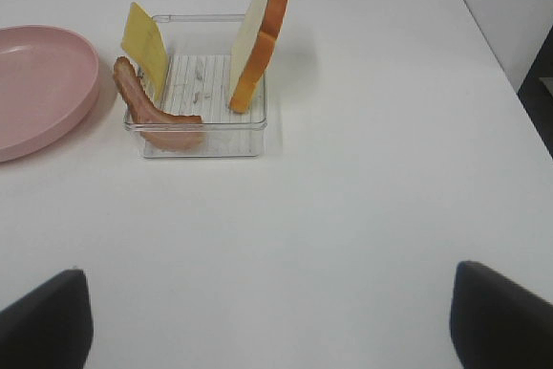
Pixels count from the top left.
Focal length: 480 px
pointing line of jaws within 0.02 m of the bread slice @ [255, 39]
no
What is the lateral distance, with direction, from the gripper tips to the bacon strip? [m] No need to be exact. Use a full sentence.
The lateral move that lines the hand up with the bacon strip is 0.11 m left.
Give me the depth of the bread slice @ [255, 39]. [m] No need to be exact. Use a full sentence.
From the lens, the bread slice @ [255, 39] is about 0.45 m away.
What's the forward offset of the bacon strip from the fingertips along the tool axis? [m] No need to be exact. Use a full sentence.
The remaining forward travel before the fingers are even with the bacon strip is 0.35 m.
